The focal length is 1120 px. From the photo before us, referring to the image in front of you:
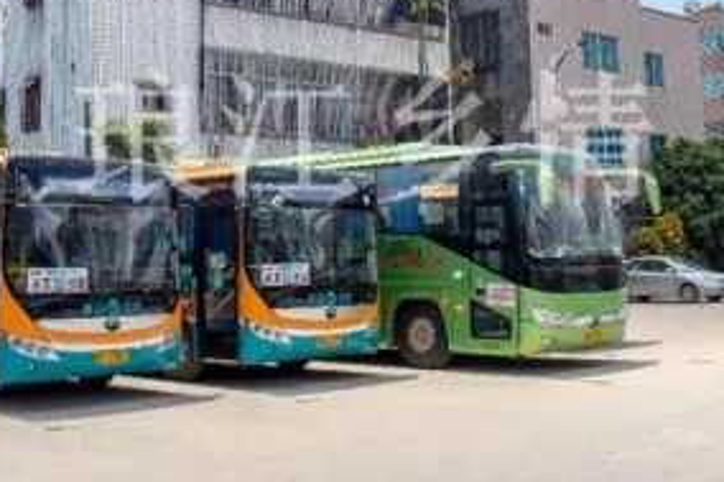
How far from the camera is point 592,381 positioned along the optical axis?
14931 millimetres

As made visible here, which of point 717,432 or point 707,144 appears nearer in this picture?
point 717,432

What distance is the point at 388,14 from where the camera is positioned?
3384 cm

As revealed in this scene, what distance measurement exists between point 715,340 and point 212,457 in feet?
44.9

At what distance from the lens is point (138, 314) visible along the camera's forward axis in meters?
13.0

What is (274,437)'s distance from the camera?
35.2 ft

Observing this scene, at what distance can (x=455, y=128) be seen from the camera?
38.1m

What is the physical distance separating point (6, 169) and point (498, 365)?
8.22 meters

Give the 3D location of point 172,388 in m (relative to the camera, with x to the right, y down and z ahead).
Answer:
(-2.48, 1.91, 14.86)

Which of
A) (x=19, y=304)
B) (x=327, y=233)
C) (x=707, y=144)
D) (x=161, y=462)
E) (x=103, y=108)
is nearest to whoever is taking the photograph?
(x=161, y=462)

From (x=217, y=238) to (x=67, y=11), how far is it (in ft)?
45.2

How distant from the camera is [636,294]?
3564cm

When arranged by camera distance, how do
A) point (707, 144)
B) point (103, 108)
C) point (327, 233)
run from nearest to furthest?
point (327, 233), point (103, 108), point (707, 144)

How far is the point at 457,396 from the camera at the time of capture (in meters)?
13.6

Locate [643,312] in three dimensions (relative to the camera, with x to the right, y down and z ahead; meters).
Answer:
(7.60, 1.90, 30.47)

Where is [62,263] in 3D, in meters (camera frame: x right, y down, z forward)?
(-3.31, 0.25, 12.50)

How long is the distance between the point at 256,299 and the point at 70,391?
8.52 ft

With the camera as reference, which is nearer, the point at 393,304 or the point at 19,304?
the point at 19,304

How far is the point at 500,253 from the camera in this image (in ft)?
51.4

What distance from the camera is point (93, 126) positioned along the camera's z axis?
26.4 meters

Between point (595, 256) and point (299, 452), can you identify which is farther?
point (595, 256)

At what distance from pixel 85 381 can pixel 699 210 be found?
30.0 metres

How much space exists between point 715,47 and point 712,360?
1978 inches
